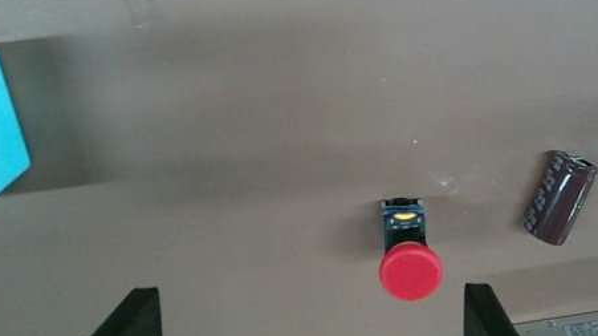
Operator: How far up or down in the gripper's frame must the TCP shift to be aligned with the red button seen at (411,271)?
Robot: 0.053 m down
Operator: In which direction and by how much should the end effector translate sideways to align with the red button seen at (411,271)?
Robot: 0.049 m right
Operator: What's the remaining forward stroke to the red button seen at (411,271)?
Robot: approx. 0.144 m
